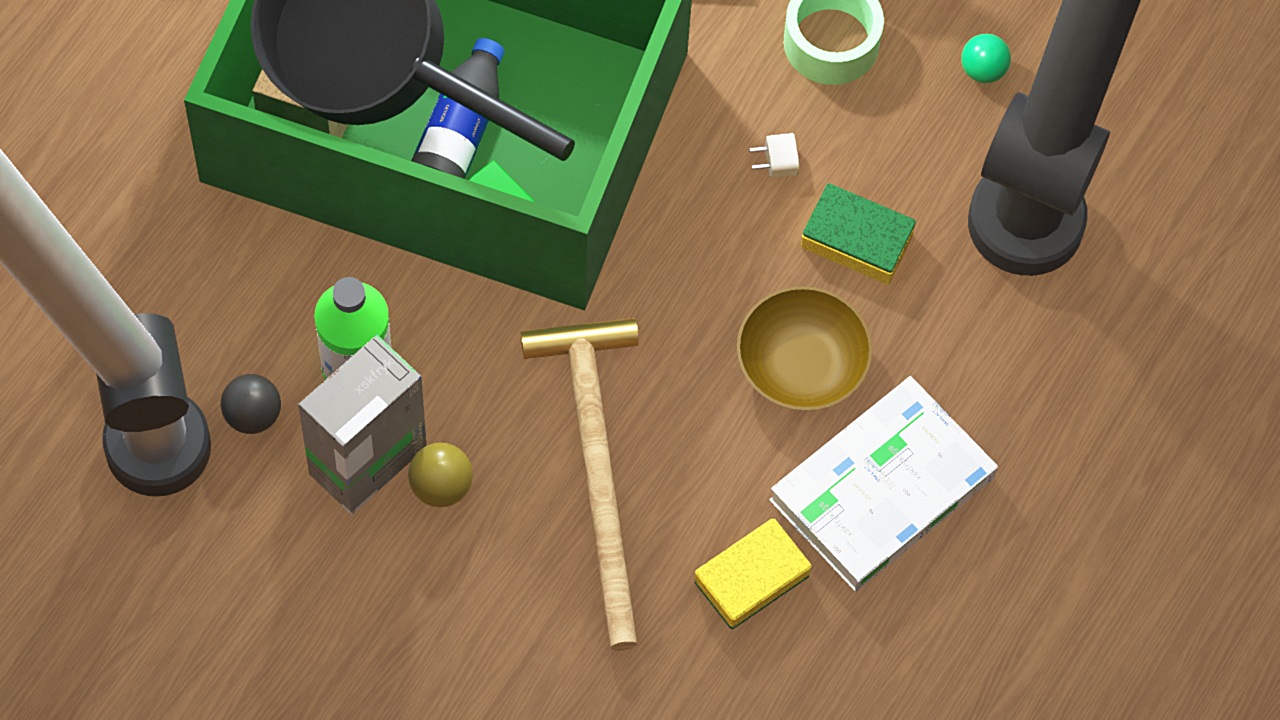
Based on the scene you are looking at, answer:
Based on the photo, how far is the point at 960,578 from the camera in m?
3.362

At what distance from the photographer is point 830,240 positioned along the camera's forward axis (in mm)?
3463

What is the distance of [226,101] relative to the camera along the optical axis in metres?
3.353

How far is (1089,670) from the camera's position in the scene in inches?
131.05

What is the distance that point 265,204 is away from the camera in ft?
11.483

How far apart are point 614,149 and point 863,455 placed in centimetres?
37.0

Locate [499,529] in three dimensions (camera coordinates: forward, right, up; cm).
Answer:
(337.0, -13.2, -15.9)

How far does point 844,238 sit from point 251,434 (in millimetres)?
598

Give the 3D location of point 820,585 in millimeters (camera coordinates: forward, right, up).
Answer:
(3356, 168, -210)

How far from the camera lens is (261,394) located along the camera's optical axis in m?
3.360

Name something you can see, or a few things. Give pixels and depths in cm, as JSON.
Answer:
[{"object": "book", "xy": [883, 483], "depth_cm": 336.6}, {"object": "bowl", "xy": [804, 348], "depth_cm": 344.9}]

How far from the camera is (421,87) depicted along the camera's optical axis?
133.78 inches

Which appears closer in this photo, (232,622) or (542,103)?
(232,622)

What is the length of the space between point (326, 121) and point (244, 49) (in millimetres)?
106

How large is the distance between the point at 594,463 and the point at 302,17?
20.21 inches

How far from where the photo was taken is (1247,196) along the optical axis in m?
3.532
